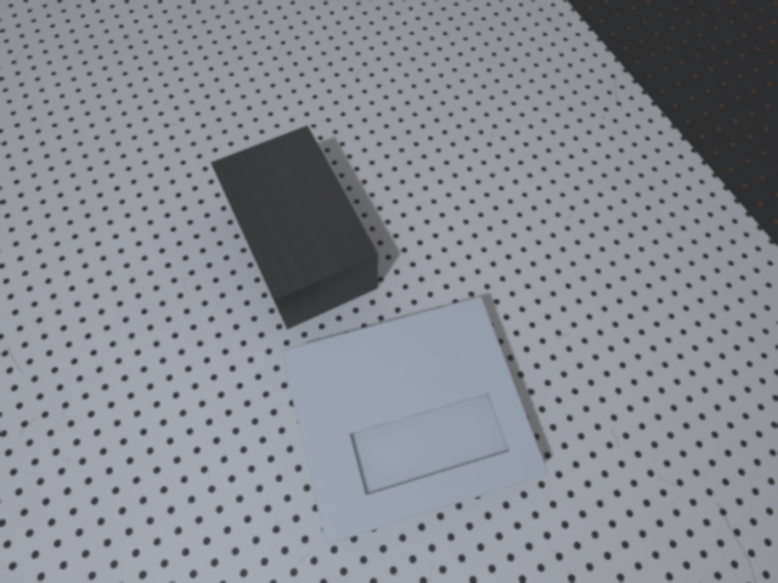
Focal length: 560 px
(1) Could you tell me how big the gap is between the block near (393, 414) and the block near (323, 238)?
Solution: 18 millimeters
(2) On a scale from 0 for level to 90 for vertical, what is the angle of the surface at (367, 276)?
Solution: 90 degrees
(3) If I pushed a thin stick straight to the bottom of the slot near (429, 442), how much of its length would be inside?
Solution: 4 millimeters
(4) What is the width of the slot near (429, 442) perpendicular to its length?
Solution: 24 millimeters
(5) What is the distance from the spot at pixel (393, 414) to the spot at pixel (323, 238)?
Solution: 79 millimeters
